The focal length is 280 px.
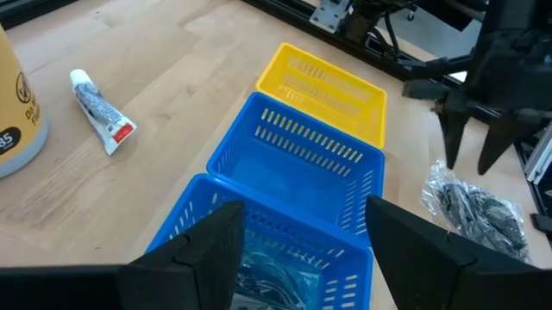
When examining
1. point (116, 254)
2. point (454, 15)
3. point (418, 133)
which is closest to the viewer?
point (116, 254)

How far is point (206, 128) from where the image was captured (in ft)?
1.023

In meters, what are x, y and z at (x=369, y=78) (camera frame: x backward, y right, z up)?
(-0.485, 0.159, 0.138)

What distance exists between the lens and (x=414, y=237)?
0.243 feet

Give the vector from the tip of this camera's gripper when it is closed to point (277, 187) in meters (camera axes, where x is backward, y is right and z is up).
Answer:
(-0.184, -0.011, -0.012)

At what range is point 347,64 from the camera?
489 millimetres

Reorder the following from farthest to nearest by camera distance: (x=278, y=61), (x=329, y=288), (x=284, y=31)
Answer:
1. (x=284, y=31)
2. (x=278, y=61)
3. (x=329, y=288)

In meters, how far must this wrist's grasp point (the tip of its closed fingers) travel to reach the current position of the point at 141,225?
0.178

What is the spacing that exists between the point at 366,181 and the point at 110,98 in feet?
0.927

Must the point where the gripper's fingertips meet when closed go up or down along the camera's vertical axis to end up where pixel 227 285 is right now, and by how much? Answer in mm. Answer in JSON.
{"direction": "down", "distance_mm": 18}

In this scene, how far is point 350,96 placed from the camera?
37.8 centimetres

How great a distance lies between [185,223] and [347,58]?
1.368 ft

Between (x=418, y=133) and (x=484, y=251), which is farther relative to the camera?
(x=418, y=133)

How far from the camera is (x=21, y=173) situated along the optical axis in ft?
0.740

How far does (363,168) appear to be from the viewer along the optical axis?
0.988 ft

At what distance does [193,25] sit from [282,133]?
0.242 m

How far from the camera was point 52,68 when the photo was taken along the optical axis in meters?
0.293

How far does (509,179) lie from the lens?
1.441 ft

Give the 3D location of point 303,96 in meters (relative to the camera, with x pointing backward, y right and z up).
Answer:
(-0.393, 0.035, 0.087)

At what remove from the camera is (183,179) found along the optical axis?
0.267 m

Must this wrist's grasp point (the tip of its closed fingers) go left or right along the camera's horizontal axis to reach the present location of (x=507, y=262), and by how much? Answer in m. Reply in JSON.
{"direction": "right", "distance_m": 0.039}

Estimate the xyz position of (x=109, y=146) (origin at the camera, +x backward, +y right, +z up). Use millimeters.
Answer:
(-255, -155, 10)

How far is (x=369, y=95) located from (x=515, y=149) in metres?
0.341

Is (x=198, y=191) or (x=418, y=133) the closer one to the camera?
(x=198, y=191)

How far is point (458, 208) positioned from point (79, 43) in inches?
19.64

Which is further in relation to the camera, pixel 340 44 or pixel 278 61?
pixel 340 44

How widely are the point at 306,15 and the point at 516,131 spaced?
375mm
